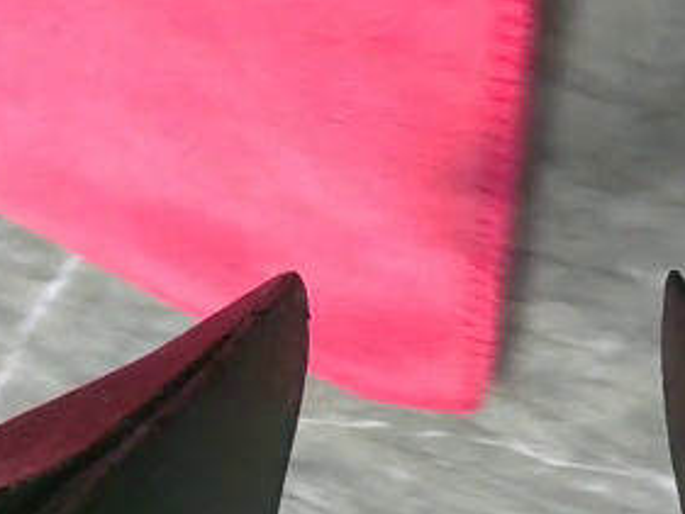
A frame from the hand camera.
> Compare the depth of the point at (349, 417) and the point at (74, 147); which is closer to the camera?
the point at (74, 147)
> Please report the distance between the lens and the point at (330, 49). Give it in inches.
6.2in
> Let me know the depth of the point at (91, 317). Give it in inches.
10.6in
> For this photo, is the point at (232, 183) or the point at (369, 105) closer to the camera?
the point at (369, 105)
